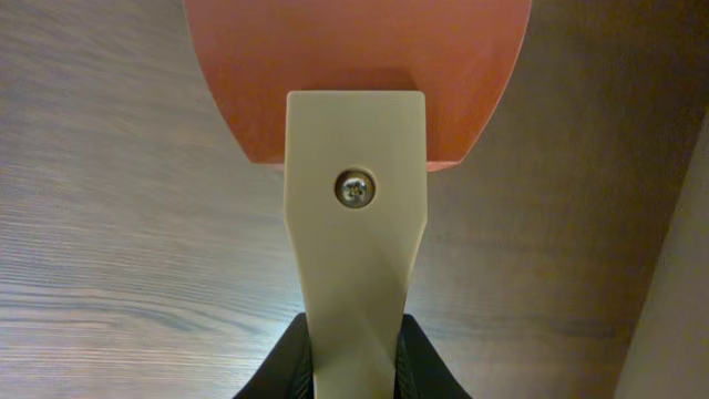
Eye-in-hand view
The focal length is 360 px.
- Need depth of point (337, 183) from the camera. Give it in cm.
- 8 centimeters
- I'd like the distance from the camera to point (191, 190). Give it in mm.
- 244 millimeters
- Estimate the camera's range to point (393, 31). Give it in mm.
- 78 millimeters
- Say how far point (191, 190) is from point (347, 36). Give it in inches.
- 8 inches
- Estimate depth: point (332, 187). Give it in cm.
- 8 centimeters
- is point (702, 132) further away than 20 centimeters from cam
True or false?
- True
